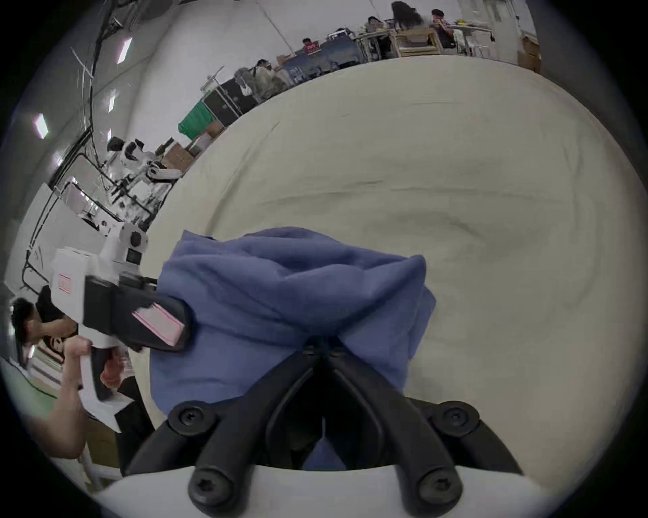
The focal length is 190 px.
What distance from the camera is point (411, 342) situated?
0.345 ft

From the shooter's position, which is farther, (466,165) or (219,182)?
(219,182)

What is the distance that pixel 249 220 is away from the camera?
24.5cm

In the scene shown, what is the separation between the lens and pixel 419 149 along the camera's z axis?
17.8cm

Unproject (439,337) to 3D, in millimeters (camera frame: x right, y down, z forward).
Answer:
(71, 48, 99)

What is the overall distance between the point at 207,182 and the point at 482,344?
64.0 centimetres

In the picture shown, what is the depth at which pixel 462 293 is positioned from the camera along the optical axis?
0.339 ft

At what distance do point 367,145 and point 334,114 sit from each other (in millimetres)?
178

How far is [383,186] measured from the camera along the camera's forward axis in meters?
0.172

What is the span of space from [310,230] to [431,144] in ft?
0.567

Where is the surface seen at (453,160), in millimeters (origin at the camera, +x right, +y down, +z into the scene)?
(134, -102, 152)

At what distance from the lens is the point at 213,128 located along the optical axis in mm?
5408

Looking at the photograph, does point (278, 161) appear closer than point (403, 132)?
No

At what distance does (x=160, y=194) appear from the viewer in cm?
235.7

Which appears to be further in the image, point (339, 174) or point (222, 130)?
point (222, 130)

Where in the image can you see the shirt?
(281, 288)

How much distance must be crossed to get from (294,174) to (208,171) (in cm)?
49.1

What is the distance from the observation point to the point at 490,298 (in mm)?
92
